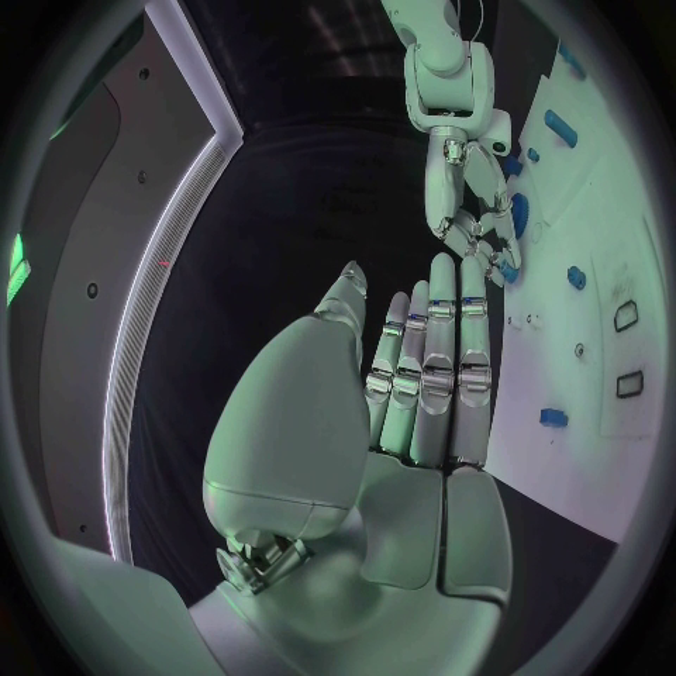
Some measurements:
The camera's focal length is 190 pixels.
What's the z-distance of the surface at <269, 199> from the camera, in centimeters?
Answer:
76.4
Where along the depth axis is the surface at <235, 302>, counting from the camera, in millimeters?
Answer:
695
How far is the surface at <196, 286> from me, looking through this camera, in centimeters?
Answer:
76.1
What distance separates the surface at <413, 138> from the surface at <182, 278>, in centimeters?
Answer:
132.3
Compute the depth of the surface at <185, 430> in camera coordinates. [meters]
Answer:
0.642
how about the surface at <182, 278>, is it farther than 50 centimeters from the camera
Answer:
Yes.
